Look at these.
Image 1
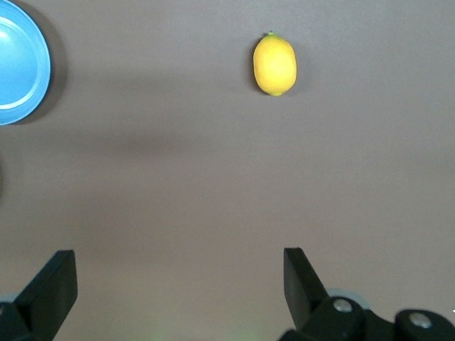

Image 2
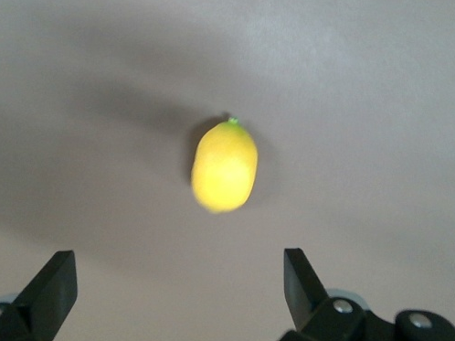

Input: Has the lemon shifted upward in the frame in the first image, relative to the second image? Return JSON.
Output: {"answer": "yes"}
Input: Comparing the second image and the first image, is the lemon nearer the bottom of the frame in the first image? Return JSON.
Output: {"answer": "no"}
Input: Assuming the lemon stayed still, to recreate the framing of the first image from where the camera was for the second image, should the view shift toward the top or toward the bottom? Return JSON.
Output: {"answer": "toward the bottom"}
